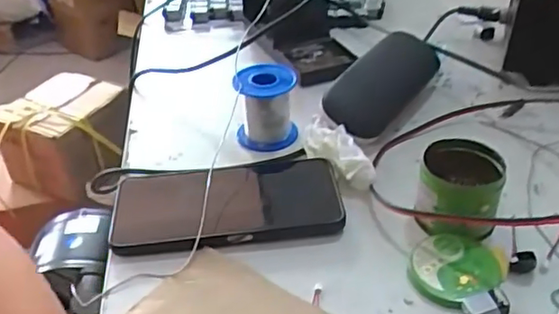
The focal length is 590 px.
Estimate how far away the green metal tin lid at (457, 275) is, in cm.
38.3
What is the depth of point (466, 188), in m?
0.396
